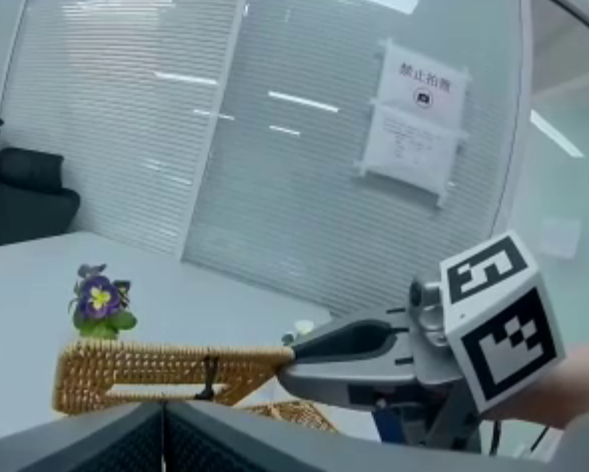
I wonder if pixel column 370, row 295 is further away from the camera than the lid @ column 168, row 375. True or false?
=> true
